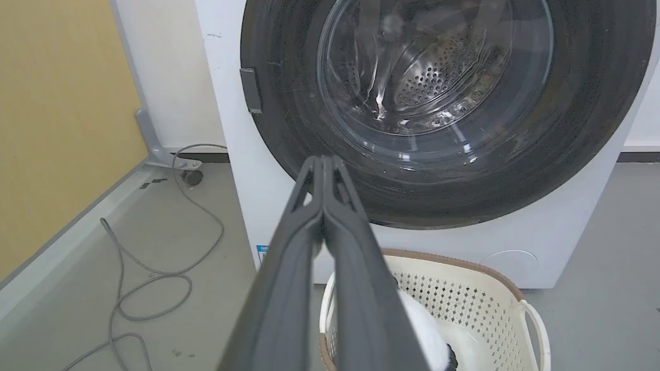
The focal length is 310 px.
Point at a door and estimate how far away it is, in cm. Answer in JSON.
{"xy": [598, 55], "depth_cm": 35.4}
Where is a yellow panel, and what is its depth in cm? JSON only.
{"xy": [12, 117], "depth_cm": 64.3}
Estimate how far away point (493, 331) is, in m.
0.519
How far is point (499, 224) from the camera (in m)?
0.532
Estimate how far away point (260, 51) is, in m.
0.391
